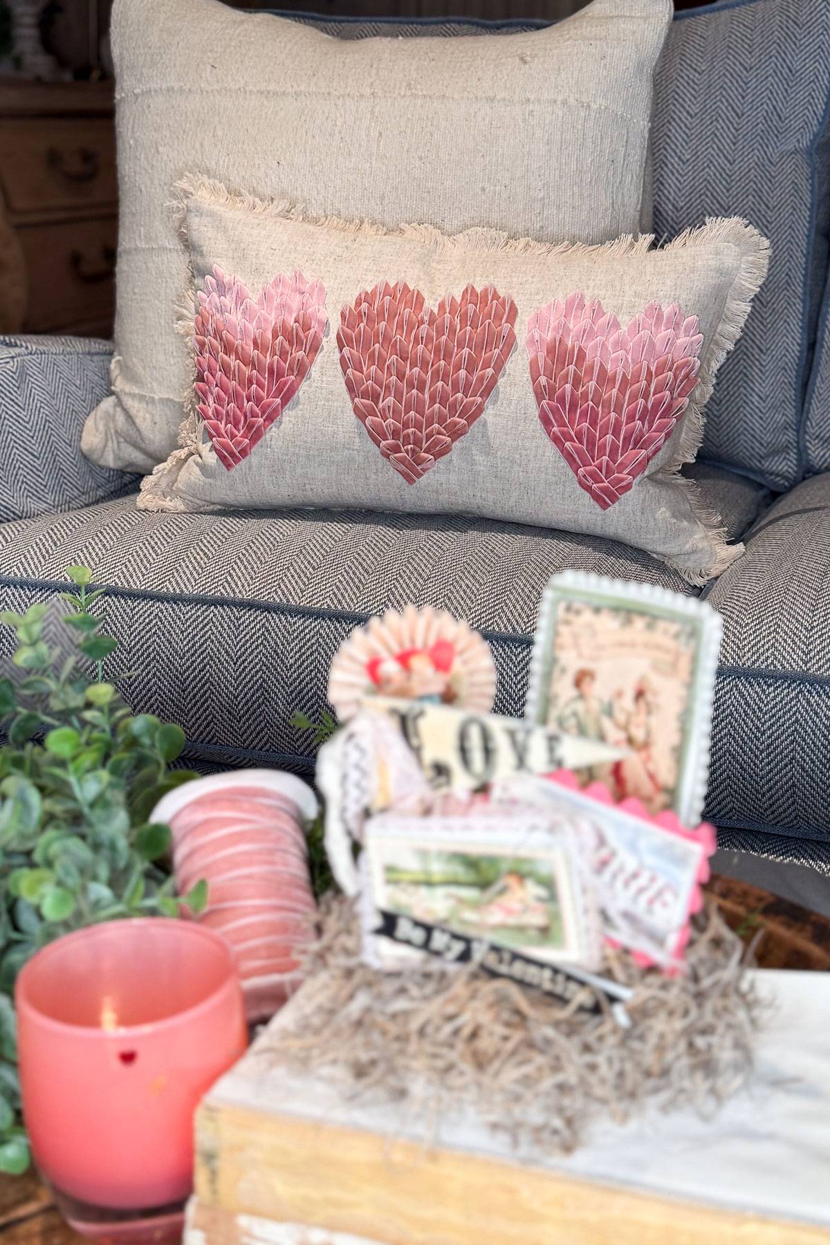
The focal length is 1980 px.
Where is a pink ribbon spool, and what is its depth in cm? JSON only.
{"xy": [247, 871], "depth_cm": 93.2}
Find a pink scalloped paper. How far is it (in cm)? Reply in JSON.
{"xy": [665, 824], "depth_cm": 82.3}
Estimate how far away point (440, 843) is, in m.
0.826
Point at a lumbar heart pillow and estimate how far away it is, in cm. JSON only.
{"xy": [453, 373], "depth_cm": 157.2}
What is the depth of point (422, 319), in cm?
158.6
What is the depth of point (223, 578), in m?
1.554
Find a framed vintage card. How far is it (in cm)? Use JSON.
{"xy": [630, 684], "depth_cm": 86.0}
